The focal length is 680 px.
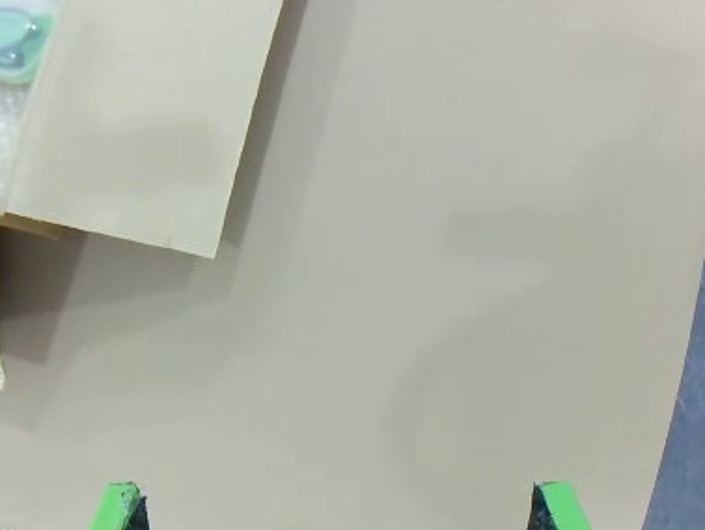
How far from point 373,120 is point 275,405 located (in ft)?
0.638

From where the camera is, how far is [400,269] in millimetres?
427

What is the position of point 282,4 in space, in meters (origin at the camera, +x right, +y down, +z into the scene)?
(-0.049, -0.179, 0.440)

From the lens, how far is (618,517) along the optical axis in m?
0.416

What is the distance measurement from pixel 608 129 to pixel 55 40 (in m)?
0.357

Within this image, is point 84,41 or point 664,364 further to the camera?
point 664,364

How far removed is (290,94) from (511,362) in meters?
0.227

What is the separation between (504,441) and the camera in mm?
420

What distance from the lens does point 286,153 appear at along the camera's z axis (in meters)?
0.432

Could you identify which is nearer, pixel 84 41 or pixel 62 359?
pixel 84 41

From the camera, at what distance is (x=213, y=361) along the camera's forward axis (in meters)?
0.423

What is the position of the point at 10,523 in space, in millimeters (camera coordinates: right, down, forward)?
(-248, 178, 415)

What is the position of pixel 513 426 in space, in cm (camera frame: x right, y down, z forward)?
(10.5, 10.4, 42.0)

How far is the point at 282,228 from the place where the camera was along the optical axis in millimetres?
428

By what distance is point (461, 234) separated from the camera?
428 millimetres

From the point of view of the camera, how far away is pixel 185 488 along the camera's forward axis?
0.417 m

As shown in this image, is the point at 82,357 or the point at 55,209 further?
the point at 82,357

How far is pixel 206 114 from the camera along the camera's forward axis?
0.398m

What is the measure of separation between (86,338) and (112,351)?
0.068ft

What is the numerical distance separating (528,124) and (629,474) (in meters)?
0.248

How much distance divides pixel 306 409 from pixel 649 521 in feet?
3.857
